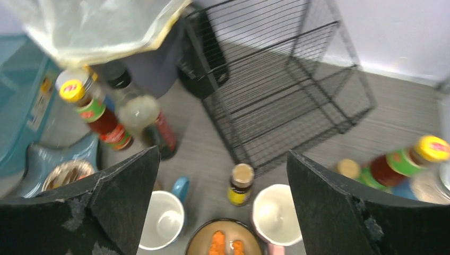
<question>Hey, how wide's the black cap at x=116, y=74? Give it in cm. Tell me briefly.</question>
<answer>About 2.8 cm.</answer>
